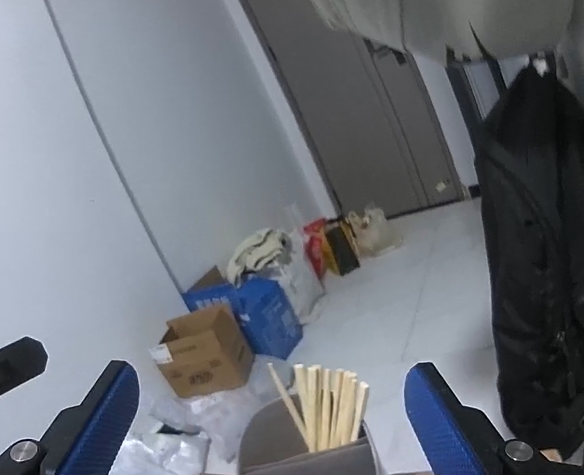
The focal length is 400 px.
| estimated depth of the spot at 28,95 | 1.08 m |
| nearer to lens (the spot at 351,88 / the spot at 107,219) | the spot at 107,219 |
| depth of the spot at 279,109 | 2.54 m |
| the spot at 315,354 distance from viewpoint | 1.46 m |
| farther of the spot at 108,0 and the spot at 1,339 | the spot at 108,0 |
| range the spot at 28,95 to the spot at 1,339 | 0.79 m |
